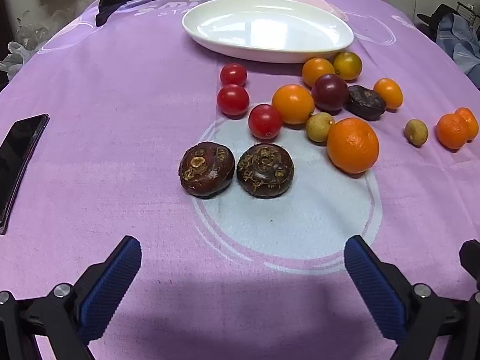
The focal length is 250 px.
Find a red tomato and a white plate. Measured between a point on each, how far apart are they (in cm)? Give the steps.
Red tomato: at (264, 119), depth ≈ 20.1 cm
White plate: at (262, 29), depth ≈ 34.8 cm
Gap across the image ≈ 18.2 cm
Depth gap = 34.8 − 20.1 = 14.7 cm
Distance = √(gap across the image² + depth gap²) = √(18.2² + 14.7²) = 23.4 cm
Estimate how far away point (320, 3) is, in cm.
43.1
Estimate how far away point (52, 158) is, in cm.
20.1
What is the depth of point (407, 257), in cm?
15.1
